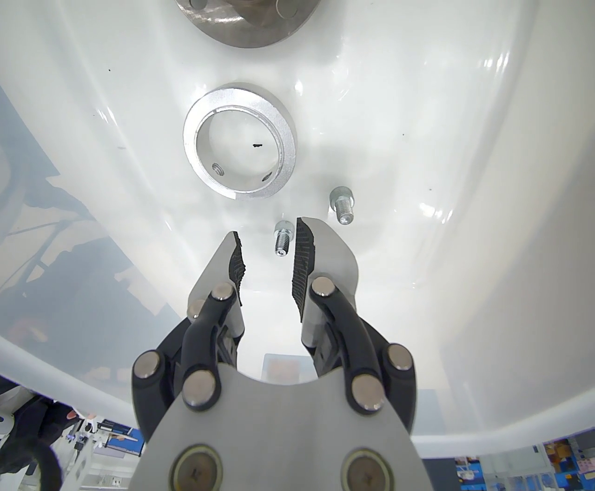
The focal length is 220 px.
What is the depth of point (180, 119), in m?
0.102
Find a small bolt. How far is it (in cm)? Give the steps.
Position in the image: (282, 239)
Edges: (284, 220), (284, 256)
Span in the image = 256 - 220 = 36 px
True span ≈ 2.2 cm
Depth = focal length · true span / span in the image = 220 · 2.2 / 36 = 13.4 cm
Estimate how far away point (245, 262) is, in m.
0.166
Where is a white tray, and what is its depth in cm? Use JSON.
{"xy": [464, 139], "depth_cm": 9.2}
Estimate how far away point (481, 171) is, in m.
0.101
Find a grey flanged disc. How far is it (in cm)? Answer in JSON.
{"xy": [245, 18], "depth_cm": 6.8}
